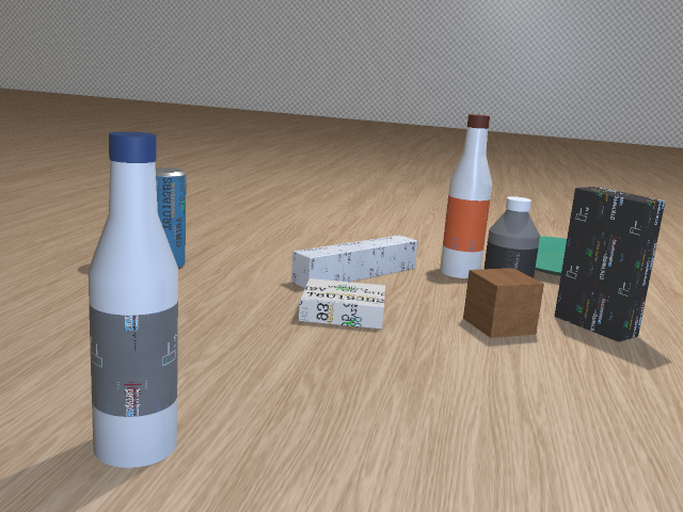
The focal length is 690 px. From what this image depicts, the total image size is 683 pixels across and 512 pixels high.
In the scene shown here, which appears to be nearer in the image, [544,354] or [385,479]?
[385,479]

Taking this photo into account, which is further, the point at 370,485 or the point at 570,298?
the point at 570,298

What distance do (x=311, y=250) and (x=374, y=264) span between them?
0.326 ft

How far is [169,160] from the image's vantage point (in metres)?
1.890

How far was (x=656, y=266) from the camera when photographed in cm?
114.6

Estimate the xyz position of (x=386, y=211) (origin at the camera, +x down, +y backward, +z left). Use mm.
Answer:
(-92, -1424, -94)

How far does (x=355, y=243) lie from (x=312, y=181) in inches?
30.41

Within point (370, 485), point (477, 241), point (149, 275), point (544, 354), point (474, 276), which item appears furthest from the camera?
point (477, 241)

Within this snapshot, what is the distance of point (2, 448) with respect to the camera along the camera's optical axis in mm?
497

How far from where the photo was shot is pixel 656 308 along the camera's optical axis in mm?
923

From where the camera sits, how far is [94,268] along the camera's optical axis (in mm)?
457

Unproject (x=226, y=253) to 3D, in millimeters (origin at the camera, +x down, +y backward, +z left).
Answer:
(-4, -1035, 173)

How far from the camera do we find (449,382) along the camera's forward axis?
65.7 centimetres

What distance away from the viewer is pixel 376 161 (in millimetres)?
2179

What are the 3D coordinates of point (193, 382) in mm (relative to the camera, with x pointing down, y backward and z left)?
(114, -619, 133)

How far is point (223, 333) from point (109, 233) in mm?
298

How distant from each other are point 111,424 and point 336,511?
0.548ft

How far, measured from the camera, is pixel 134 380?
1.537 feet

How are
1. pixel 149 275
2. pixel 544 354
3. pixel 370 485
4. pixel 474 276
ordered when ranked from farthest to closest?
pixel 474 276, pixel 544 354, pixel 370 485, pixel 149 275

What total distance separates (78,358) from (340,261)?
0.378 meters

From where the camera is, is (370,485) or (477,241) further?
(477,241)

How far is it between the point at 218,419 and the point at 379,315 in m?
0.267

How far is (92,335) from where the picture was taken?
471 mm
